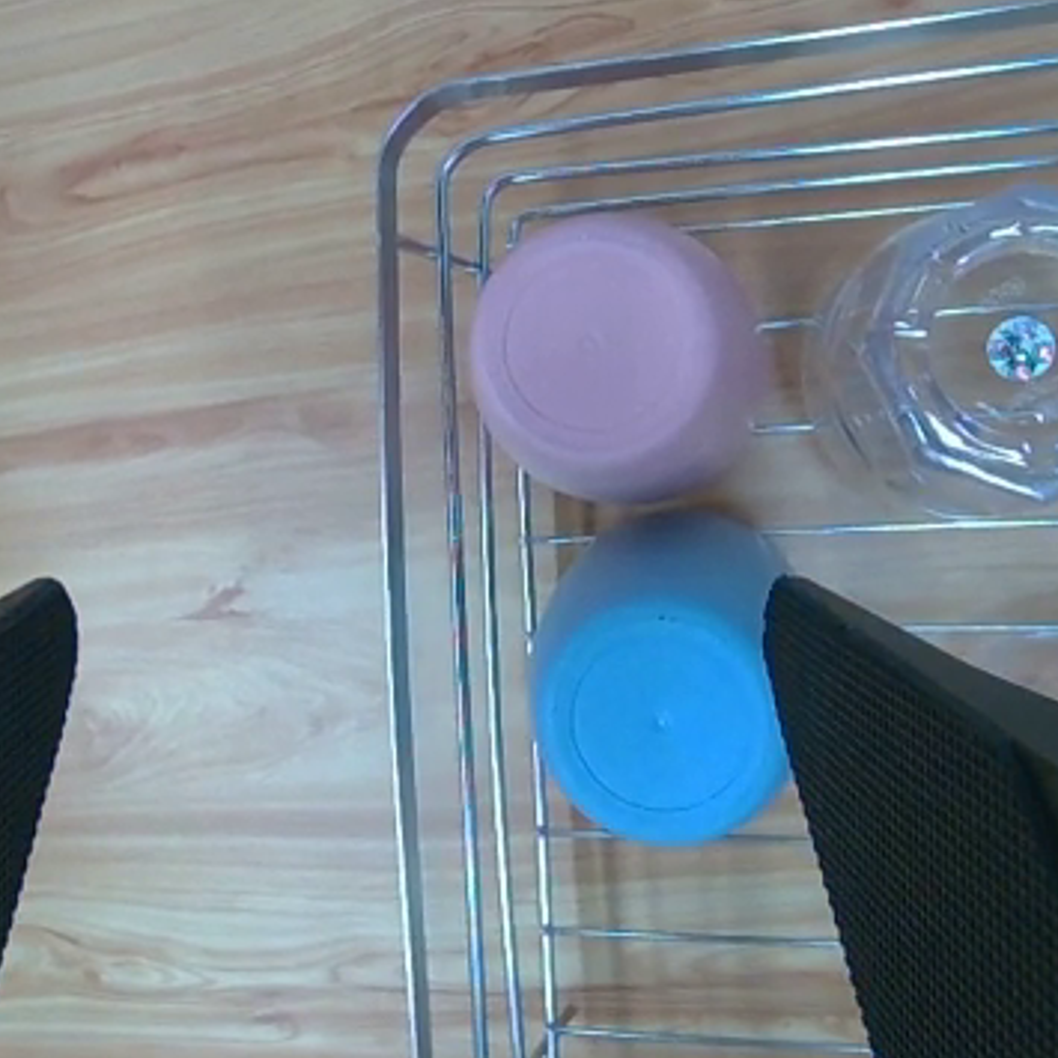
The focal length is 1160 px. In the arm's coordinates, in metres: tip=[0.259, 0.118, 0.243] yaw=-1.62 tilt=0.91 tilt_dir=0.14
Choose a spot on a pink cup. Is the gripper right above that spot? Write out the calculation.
Pink cup: at (615, 359)
Where the gripper would land: (601, 522)
Gap right in the image: about 0.017 m
Gap up in the image: about 0.040 m
Image right, in the arm's axes = (cos(yaw), sin(yaw)) = (cos(-1.62), sin(-1.62)) = (-0.049, -0.999)
Image up, in the arm's axes = (-sin(yaw), cos(yaw)) = (0.999, -0.049)
Move = gap right * image right + gap up * image up = 0.017 * (-0.049, -0.999) + 0.040 * (0.999, -0.049) = (0.039, -0.019) m
Goal = tip + move = (0.259, 0.118) + (0.039, -0.019) = (0.298, 0.099) m
Length of the move = sqrt(0.039^2 + (-0.019)^2) = 0.043 m
Lined up (within 0.02 m)? 0.043 >= 0.02, so no
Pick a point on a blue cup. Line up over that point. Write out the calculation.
Blue cup: at (657, 716)
Where the gripper would land: (601, 522)
Gap right in the image: about 0.024 m
Gap up in the image: about -0.034 m
Image right, in the arm's axes = (cos(yaw), sin(yaw)) = (cos(-1.62), sin(-1.62)) = (-0.049, -0.999)
Image up, in the arm's axes = (-sin(yaw), cos(yaw)) = (0.999, -0.049)
Move = gap right * image right + gap up * image up = 0.024 * (-0.049, -0.999) + (-0.034) * (0.999, -0.049) = (-0.035, -0.022) m
Goal = tip + move = (0.259, 0.118) + (-0.035, -0.022) = (0.224, 0.096) m
Length of the move = sqrt((-0.035)^2 + (-0.022)^2) = 0.041 m
Lined up already (within 0.02 m)? 0.041 >= 0.02, so no
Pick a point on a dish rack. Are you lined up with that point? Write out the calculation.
Dish rack: at (615, 999)
Where the gripper would land: (601, 522)
Gap right in the image: about 0.003 m
Gap up in the image: about -0.154 m
Image right, in the arm's axes = (cos(yaw), sin(yaw)) = (cos(-1.62), sin(-1.62)) = (-0.049, -0.999)
Image up, in the arm's axes = (-sin(yaw), cos(yaw)) = (0.999, -0.049)
Move = gap right * image right + gap up * image up = 0.003 * (-0.049, -0.999) + (-0.154) * (0.999, -0.049) = (-0.154, 0.005) m
Goal = tip + move = (0.259, 0.118) + (-0.154, 0.005) = (0.105, 0.123) m
Length of the move = sqrt((-0.154)^2 + 0.005^2) = 0.154 m
Lined up (within 0.02 m)? 0.154 >= 0.02, so no
